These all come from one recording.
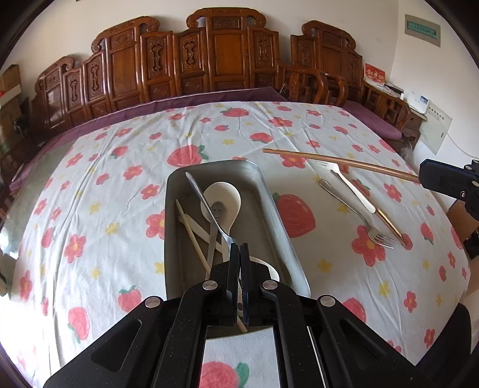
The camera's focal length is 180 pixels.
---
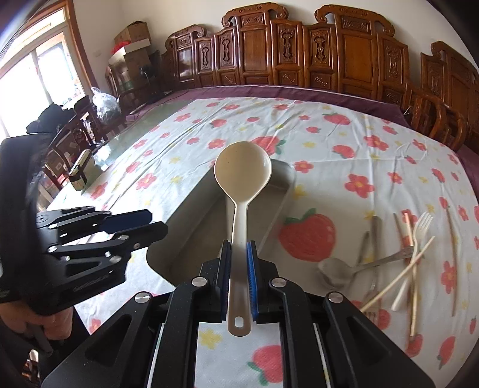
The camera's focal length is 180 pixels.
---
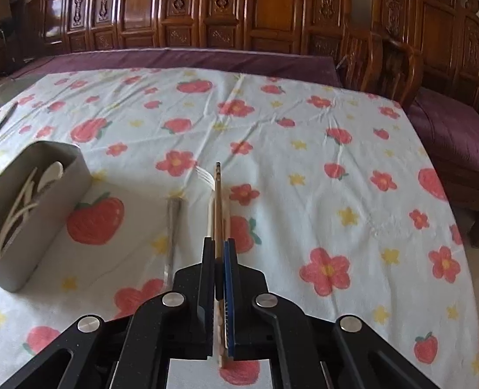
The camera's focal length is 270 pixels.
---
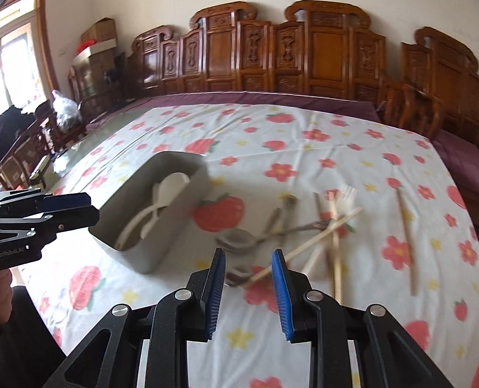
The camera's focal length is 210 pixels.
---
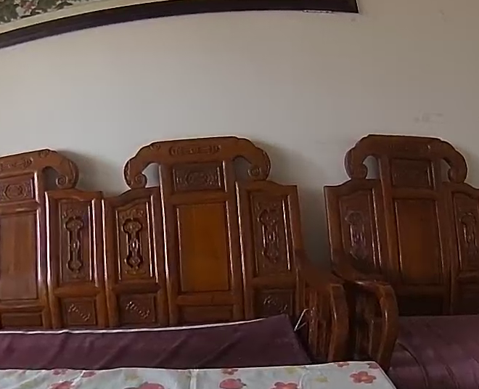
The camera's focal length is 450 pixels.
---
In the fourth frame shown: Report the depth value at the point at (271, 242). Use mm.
266mm
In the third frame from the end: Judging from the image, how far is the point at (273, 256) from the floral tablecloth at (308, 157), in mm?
178mm
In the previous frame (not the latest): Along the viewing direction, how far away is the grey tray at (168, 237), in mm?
269mm
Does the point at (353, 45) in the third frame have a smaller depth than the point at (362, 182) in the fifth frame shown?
Yes
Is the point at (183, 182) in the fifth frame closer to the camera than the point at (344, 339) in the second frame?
No
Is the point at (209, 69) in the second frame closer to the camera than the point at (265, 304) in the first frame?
No
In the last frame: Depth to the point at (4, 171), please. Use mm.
1573mm
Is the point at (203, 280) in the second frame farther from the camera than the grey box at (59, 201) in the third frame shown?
No
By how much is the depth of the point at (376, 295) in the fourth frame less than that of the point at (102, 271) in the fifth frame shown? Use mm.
1332mm
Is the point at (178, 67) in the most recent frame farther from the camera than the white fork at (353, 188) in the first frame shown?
Yes
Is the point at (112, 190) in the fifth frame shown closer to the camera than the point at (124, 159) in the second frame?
No
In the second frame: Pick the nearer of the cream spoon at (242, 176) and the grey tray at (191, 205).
The cream spoon
